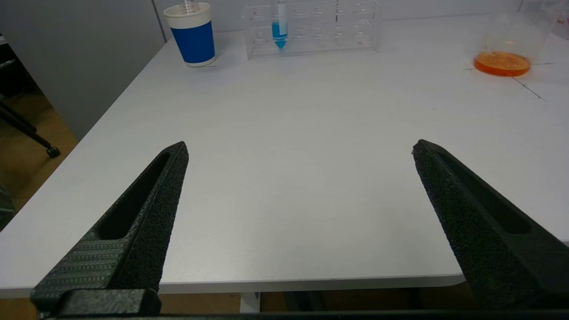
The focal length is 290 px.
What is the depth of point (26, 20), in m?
0.719
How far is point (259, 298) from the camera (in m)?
0.229
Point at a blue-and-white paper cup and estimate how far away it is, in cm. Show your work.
Location: (190, 25)
Edges: (174, 37), (212, 32)
Apparent span = sqrt((212 - 174)^2 + (37 - 32)^2) = 38 px
Real span: about 6.3 cm
Depth = focal length * real span / apparent span = 290 * 6.3 / 38 = 48.1 cm
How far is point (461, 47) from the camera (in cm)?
49.6
